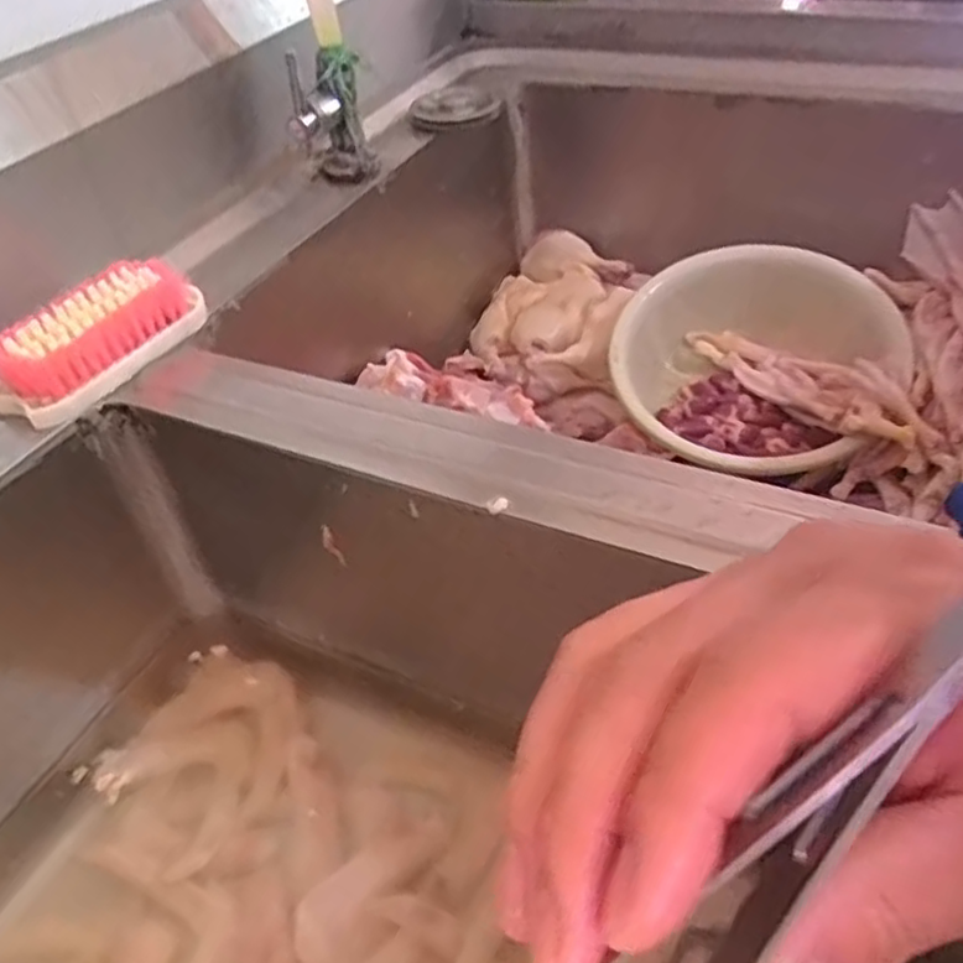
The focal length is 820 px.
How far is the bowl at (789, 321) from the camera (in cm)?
75.4
